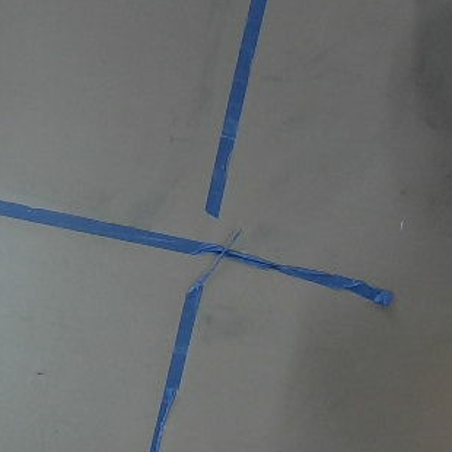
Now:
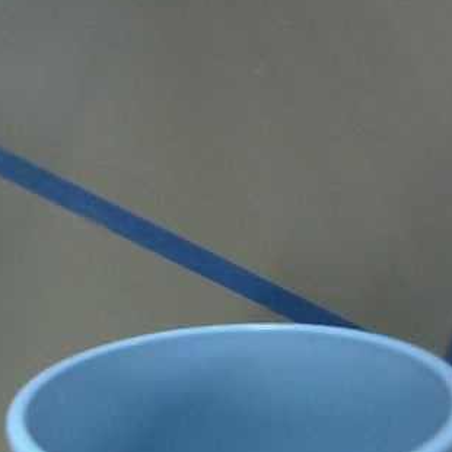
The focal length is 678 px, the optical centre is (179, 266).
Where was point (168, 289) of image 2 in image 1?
out of view
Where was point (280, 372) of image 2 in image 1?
out of view
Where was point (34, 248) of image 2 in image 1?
out of view
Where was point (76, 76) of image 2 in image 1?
out of view
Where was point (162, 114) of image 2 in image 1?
out of view
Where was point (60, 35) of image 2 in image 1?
out of view
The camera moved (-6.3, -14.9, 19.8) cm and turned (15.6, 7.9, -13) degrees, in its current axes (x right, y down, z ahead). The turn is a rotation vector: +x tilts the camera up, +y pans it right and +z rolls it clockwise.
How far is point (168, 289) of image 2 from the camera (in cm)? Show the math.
Same point in image 1: out of view, so can't triangulate
Estimated depth ≈ 26.2 cm
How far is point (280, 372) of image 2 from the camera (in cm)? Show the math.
Same point in image 1: out of view, so can't triangulate
Estimated depth ≈ 15.4 cm
